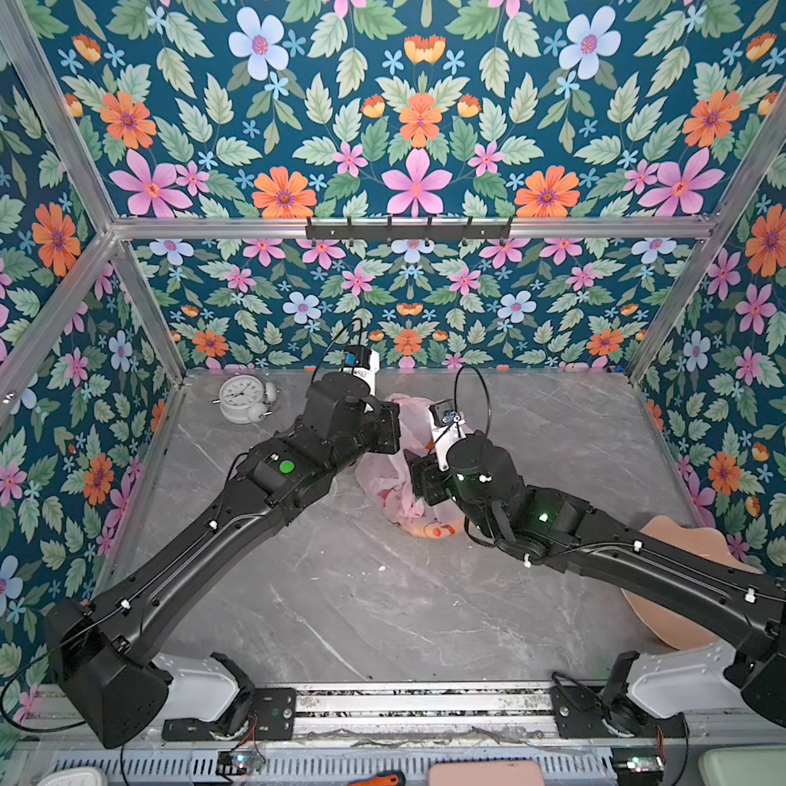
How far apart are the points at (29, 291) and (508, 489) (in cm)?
79.5
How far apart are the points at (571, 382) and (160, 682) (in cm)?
108.2
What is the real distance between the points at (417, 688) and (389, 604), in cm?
14.3
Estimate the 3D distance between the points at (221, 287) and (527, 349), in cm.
75.6
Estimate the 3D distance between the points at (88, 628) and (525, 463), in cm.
87.1
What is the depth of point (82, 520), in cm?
90.6
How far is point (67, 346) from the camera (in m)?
0.863
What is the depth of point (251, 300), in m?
1.105
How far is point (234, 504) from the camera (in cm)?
47.6
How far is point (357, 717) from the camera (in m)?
0.764
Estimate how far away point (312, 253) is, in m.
1.017
